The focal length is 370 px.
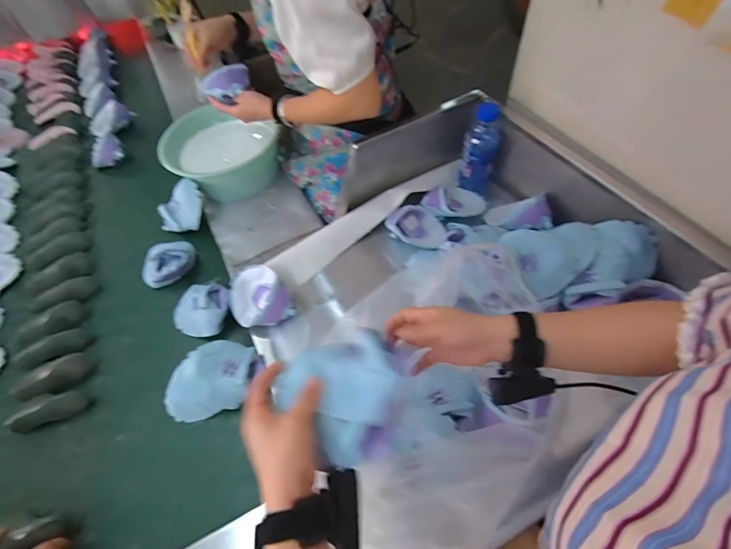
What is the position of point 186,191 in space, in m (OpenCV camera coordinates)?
(-0.446, -0.208, 0.934)

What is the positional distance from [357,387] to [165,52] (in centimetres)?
202.0

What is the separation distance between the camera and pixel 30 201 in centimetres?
110.2

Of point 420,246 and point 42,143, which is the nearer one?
point 420,246

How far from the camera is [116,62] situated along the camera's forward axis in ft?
5.232

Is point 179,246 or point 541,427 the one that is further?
point 179,246

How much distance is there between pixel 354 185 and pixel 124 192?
2.526ft

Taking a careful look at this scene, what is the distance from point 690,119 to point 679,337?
0.317m

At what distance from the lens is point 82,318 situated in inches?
33.16

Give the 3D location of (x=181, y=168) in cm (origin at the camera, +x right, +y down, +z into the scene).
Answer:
(-46.9, -26.9, 95.2)

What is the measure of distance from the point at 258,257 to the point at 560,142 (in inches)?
26.56

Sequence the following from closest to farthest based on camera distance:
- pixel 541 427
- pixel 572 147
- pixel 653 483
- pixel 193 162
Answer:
pixel 653 483 → pixel 541 427 → pixel 572 147 → pixel 193 162

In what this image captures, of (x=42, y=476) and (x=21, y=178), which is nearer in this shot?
(x=42, y=476)

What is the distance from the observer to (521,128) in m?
0.772

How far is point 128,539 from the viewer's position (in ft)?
1.974

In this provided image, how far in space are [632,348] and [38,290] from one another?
3.814ft

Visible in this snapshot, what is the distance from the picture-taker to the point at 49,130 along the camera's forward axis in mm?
1245

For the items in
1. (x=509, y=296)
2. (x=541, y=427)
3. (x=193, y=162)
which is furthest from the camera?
(x=193, y=162)

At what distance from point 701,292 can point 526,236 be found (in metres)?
0.311

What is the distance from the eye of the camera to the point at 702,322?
345 mm

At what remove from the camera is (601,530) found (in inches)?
9.56

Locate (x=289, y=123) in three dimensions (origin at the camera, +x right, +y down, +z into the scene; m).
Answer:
(-0.165, -0.329, 0.812)

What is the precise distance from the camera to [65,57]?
5.651ft
